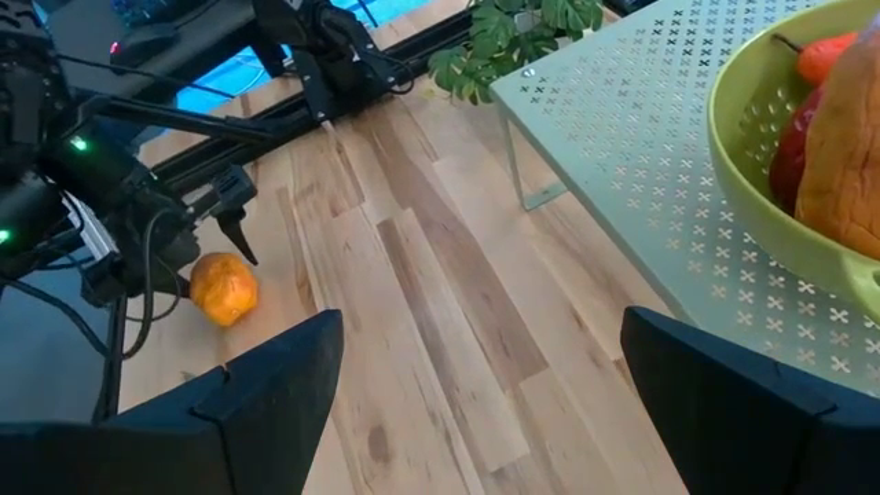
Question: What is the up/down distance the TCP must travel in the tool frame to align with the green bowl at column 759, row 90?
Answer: Up 5.3 centimeters

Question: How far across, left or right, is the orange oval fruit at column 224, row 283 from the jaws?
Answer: Left 23.7 centimeters

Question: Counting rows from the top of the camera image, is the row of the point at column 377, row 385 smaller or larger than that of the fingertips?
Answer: Larger

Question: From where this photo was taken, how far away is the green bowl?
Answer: 20.5 centimeters

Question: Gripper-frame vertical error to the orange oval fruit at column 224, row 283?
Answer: Down 13.3 centimeters

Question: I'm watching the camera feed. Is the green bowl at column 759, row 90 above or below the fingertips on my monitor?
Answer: Above

